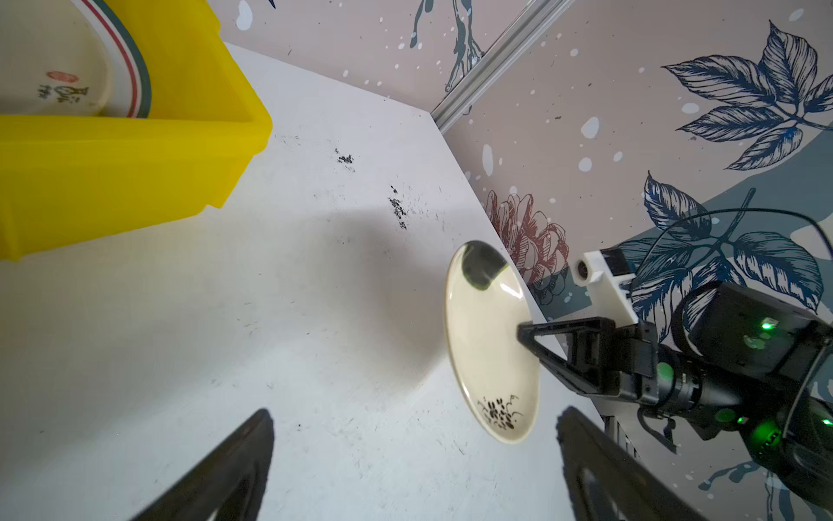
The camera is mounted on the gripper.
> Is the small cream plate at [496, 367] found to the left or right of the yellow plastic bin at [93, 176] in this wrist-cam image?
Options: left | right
right
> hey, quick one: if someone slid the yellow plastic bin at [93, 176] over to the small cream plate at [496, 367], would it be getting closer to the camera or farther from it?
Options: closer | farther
farther
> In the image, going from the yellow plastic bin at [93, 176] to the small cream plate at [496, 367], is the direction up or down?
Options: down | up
down
